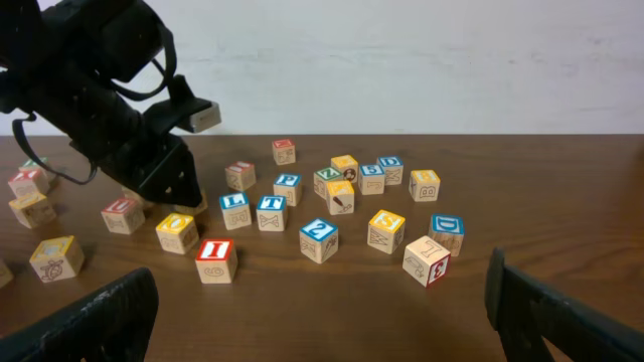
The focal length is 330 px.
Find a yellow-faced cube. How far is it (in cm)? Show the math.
Location: (56, 259)
Edges: (53, 239), (61, 279)
Size in pixels = √((61 − 53)² + (279 − 239)²) = 41 px
True size ≈ 4.0 cm
Distance from the camera = focal length × true size ÷ size in pixels = 330 × 4.0 ÷ 41 = 32.2 cm
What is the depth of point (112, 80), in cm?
29.0
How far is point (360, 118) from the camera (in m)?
0.611
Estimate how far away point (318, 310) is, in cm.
28.9
